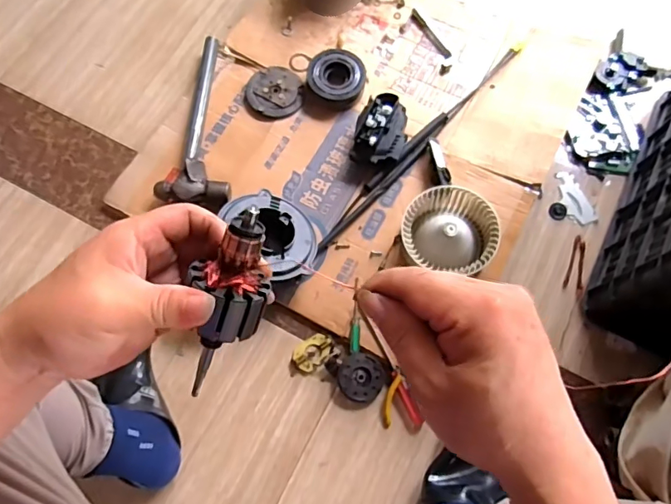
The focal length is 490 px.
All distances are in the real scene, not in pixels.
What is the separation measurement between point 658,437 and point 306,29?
874 millimetres

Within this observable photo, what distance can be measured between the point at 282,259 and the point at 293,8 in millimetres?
545

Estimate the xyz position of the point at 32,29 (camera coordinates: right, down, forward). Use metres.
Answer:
(-0.603, -0.443, 0.986)

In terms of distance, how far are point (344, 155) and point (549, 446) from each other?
2.313 ft

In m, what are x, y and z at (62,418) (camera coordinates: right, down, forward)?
(-0.272, 0.166, 0.494)

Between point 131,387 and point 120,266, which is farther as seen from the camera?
point 131,387

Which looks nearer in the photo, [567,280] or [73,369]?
[73,369]

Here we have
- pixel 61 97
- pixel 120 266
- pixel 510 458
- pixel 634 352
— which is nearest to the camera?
pixel 510 458

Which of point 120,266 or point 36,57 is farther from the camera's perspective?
point 36,57

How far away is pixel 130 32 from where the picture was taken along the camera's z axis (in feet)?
3.21

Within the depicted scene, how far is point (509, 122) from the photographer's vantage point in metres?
0.88

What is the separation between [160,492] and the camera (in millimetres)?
705

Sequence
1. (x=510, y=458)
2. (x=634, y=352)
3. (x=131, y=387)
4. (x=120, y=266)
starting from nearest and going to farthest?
(x=510, y=458) → (x=120, y=266) → (x=131, y=387) → (x=634, y=352)

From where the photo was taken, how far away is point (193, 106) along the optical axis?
2.922ft

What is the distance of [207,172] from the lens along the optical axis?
2.728 ft

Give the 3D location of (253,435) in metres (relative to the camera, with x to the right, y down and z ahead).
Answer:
(-0.121, 0.271, 0.731)

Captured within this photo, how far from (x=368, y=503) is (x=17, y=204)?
74.9 centimetres

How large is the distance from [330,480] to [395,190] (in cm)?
46.5

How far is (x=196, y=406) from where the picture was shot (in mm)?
740

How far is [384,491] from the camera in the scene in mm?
713

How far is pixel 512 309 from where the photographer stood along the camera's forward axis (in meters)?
0.23

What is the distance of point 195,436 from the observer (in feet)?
2.39

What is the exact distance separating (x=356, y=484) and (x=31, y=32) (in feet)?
3.39
